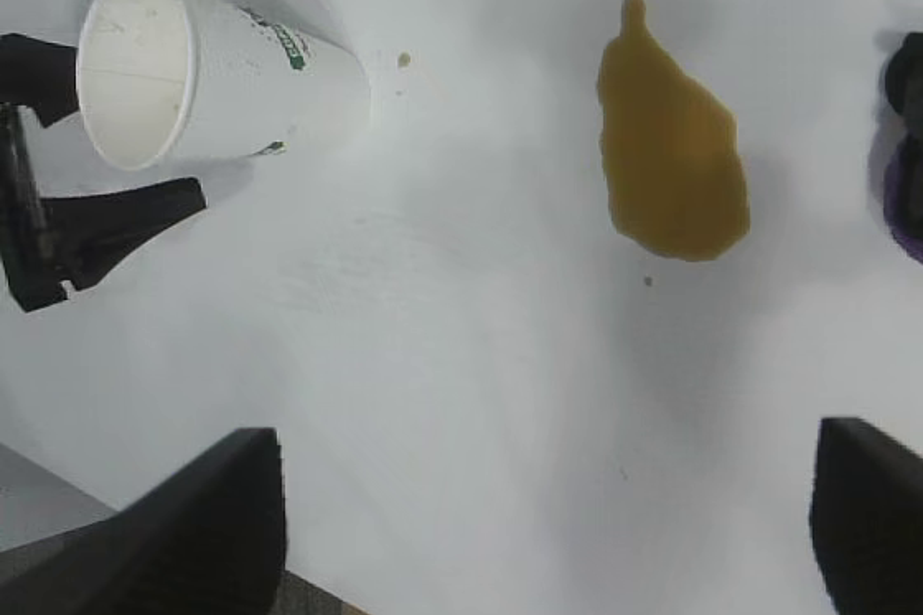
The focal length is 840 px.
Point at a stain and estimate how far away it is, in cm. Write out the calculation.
Location: (668, 137)
Endpoints: (653, 39), (687, 259)
Size in the image = sqrt((687 - 653)^2 + (259 - 39)^2) = 223 px
Real size ≈ 9.3 cm
Distance = focal length * real size / size in the image = 840 * 9.3 / 223 = 35.0 cm
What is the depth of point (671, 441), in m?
0.353
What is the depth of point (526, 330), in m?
0.392
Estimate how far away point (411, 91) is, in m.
0.426
